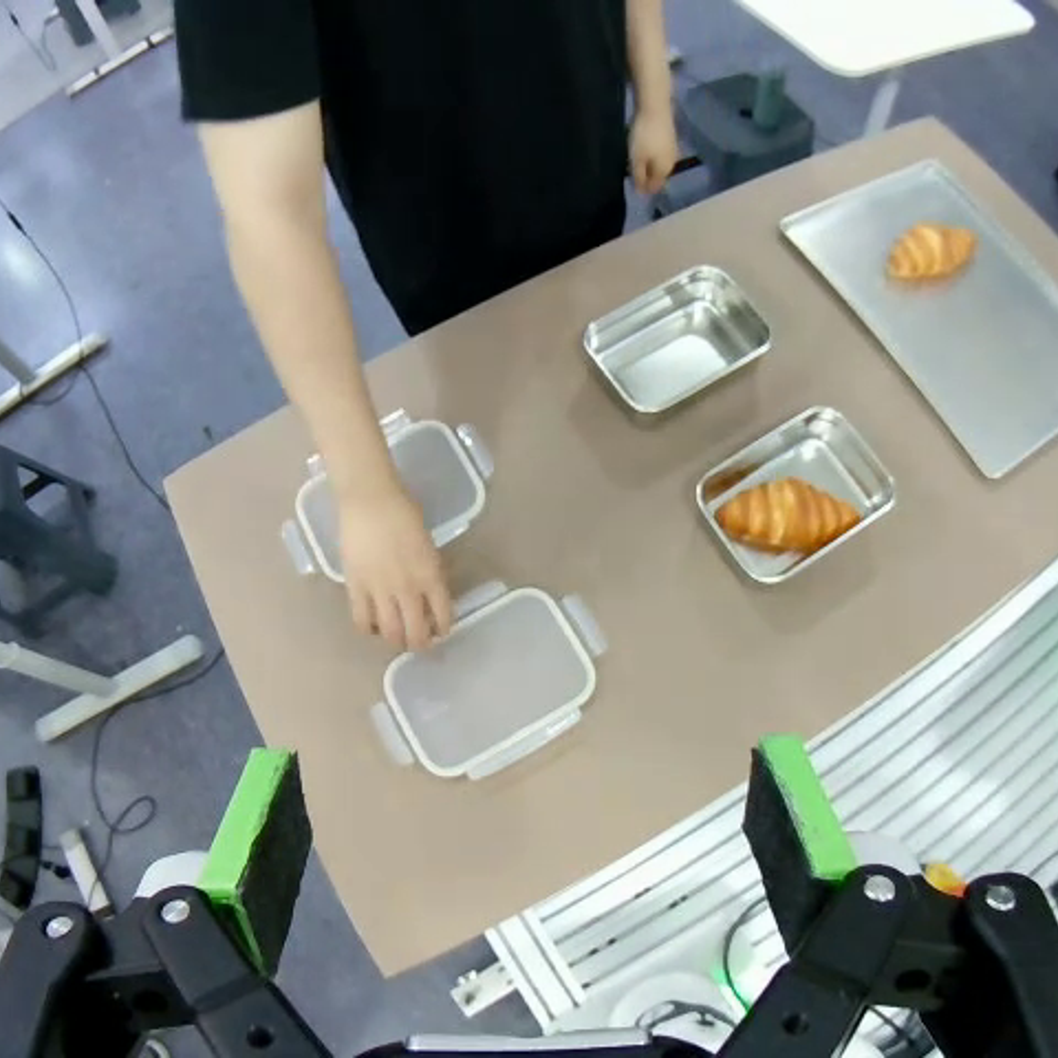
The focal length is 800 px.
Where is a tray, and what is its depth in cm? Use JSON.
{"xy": [1010, 364], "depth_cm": 83.6}
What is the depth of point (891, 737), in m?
0.839
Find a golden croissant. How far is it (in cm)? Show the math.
Position in the image: (776, 516)
Endpoints: (785, 552), (790, 480)
Size in the image = √((790 − 785)² + (552 − 480)²) = 72 px
Real size ≈ 7.2 cm
Depth = focal length × real size / size in the image = 800 × 7.2 / 72 = 80.0 cm
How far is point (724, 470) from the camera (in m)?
0.763
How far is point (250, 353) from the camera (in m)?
1.995
